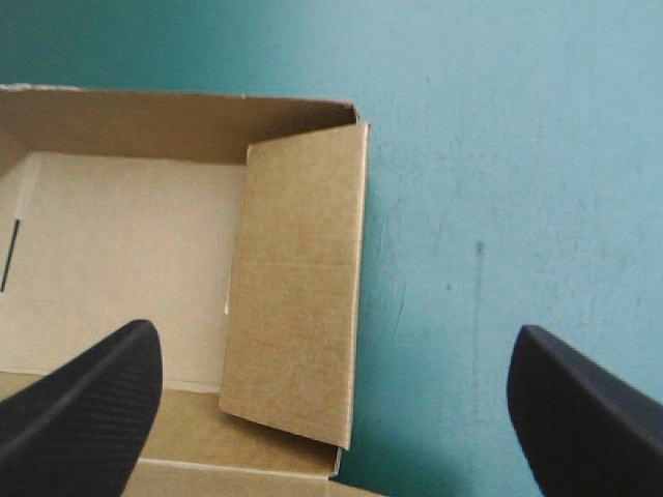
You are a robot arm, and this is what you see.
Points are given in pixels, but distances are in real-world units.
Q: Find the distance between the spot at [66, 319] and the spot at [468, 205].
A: The direct distance between the spot at [66, 319] and the spot at [468, 205] works out to 32.0 centimetres.
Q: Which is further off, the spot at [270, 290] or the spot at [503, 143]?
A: Of the spot at [270, 290] and the spot at [503, 143], the more distant from the viewpoint is the spot at [503, 143].
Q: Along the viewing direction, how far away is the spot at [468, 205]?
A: From the viewpoint of this photo, the spot at [468, 205] is 38.9 centimetres away.
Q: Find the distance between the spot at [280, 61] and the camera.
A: Relative to the camera, the spot at [280, 61] sits at a depth of 44.0 centimetres.
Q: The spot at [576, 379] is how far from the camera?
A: Looking through the camera, the spot at [576, 379] is about 9.4 centimetres away.
